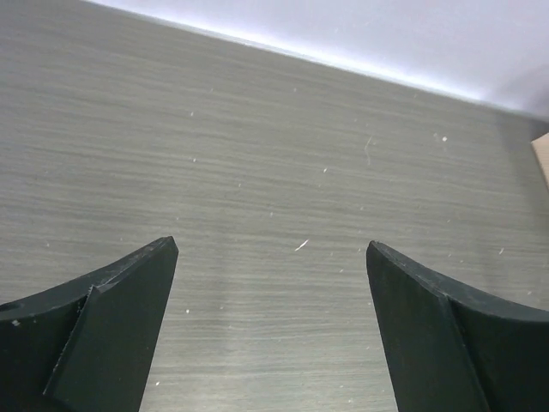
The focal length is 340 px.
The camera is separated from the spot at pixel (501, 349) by 6.1 cm.
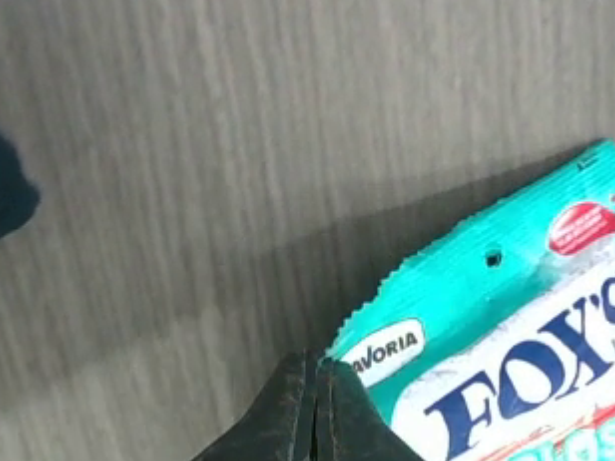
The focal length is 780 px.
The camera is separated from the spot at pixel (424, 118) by 18.7 cm.
